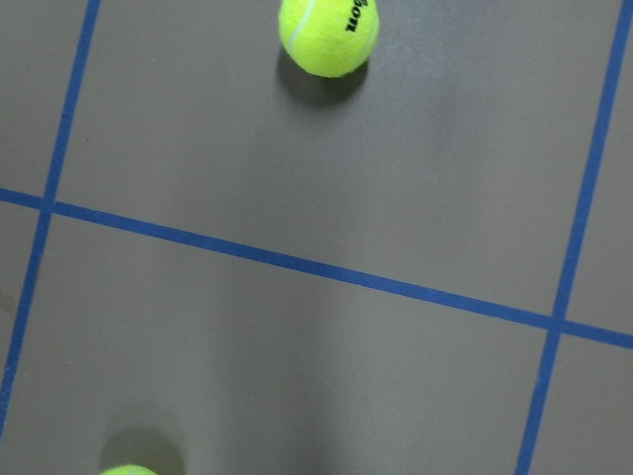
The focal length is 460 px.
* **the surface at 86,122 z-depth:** 36.3 centimetres
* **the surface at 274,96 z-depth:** 35.5 centimetres
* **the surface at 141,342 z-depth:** 36.0 centimetres
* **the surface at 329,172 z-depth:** 35.3 centimetres
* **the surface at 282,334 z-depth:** 35.4 centimetres
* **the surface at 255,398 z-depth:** 35.5 centimetres
